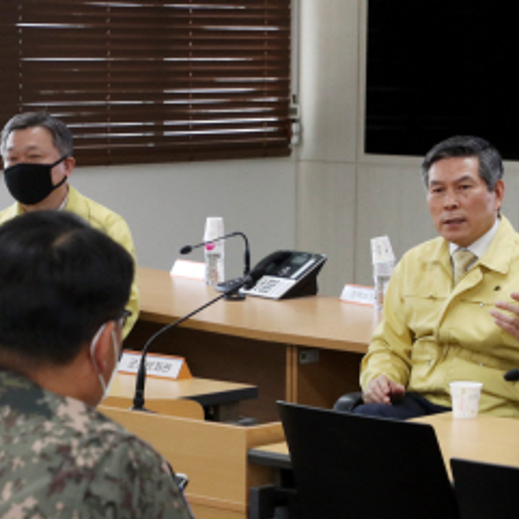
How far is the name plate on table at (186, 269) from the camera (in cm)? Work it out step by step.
Edges: (171, 267), (206, 271)
Actual size across the line of sight ≈ 14.9 cm
Size in the image = √((206 − 171)² + (271 − 267)²) = 35 px
Focal length ≈ 1370 px
Distance from the camera = focal length × actual size / size in the image = 1370 × 14.9 / 35 = 583.2 cm
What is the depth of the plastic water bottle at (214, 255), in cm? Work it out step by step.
Edges: (213, 216), (214, 286)
Actual size across the line of sight ≈ 28.0 cm
Size in the image = √((214 − 213)² + (286 − 216)²) = 70 px
Distance from the camera = focal length × actual size / size in the image = 1370 × 28.0 / 70 = 548.0 cm
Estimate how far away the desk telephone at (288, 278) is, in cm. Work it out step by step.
Edges: (244, 284), (316, 293)
Actual size across the line of sight ≈ 28.0 cm
Size in the image = √((316 − 244)² + (293 − 284)²) = 73 px
Distance from the camera = focal length × actual size / size in the image = 1370 × 28.0 / 73 = 525.5 cm
